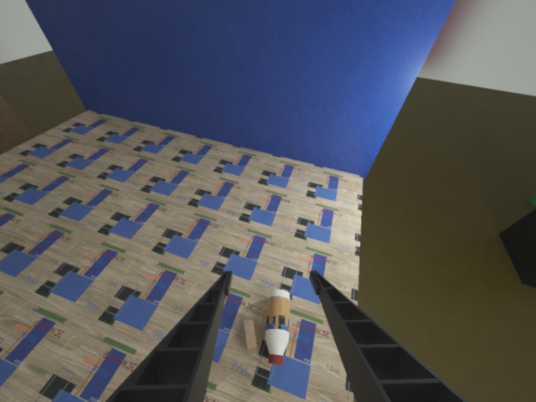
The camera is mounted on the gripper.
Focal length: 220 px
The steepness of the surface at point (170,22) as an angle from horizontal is 90 deg.
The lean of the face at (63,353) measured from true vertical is 90 deg.
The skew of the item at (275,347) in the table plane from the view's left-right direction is 86 deg.
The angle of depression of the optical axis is 48 deg.
